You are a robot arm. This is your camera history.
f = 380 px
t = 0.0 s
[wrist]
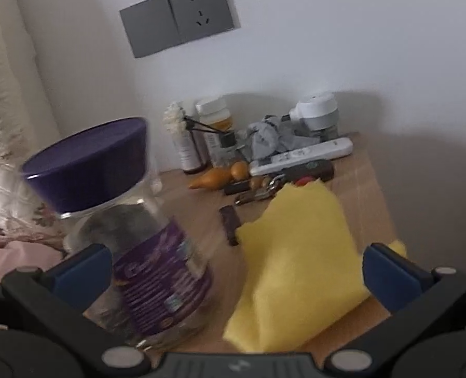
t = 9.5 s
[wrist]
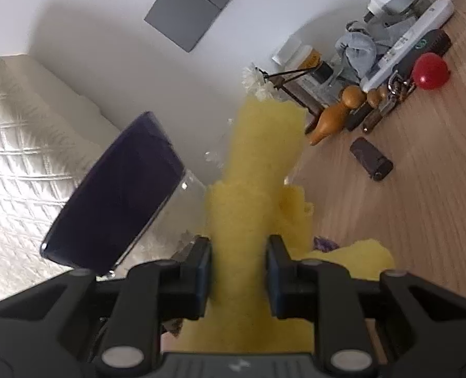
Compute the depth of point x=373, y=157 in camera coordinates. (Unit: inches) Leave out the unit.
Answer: 12.1
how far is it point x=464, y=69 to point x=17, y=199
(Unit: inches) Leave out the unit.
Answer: 28.3
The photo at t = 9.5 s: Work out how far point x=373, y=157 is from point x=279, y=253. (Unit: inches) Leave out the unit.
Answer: 8.9
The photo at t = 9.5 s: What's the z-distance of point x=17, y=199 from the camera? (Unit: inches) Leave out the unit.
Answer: 25.6
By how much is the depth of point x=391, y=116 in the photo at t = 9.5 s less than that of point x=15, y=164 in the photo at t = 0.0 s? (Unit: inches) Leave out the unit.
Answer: 9.3
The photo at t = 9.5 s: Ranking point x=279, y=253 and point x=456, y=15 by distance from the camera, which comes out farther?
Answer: point x=456, y=15
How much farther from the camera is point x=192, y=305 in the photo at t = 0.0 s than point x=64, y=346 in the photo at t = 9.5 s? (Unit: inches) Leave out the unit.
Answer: 8.9
